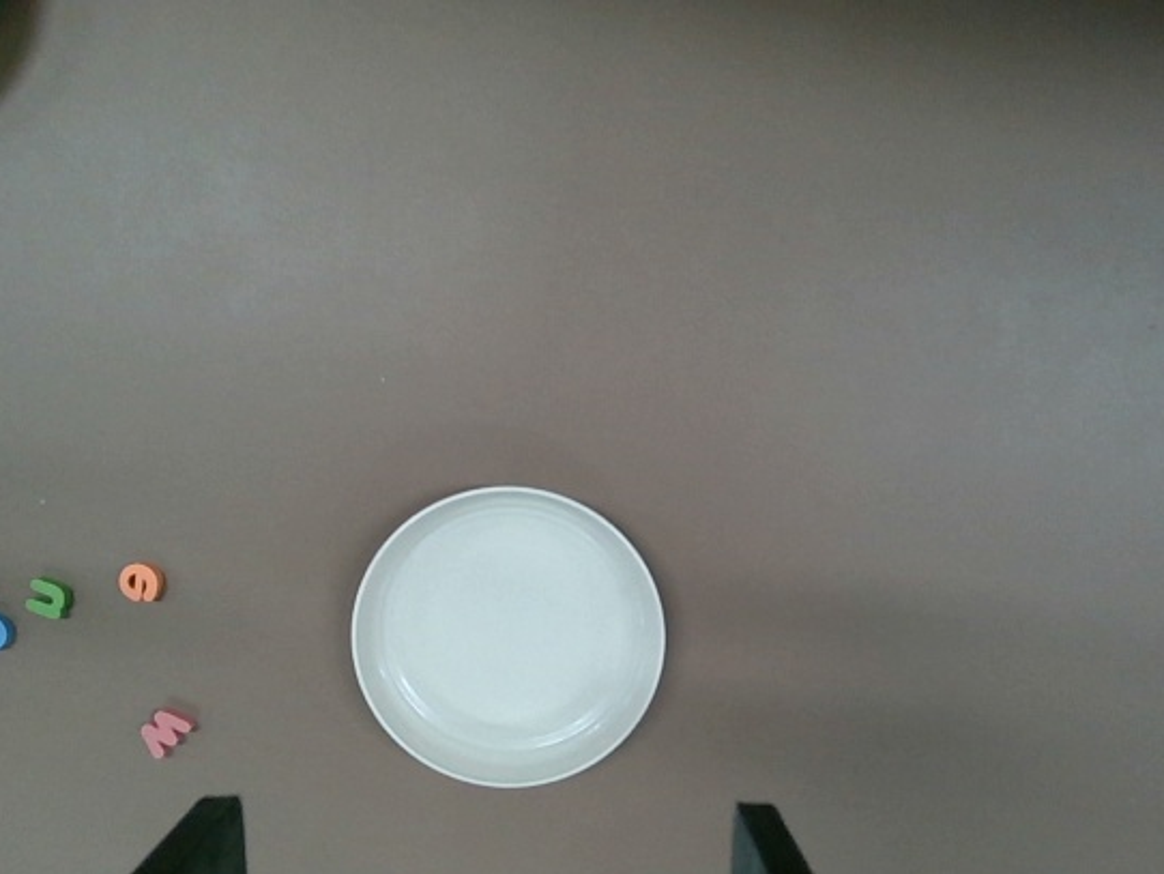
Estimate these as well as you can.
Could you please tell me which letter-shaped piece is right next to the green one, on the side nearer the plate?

The orange letter

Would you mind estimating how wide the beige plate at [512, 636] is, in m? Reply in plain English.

The true width of the beige plate at [512, 636] is 0.199 meters.

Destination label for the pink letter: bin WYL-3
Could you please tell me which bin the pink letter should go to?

The pink letter should go to bin WYL-3.

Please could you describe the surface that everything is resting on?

A plain, brownish-grey flat surface

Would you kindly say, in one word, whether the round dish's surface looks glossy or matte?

Glossy

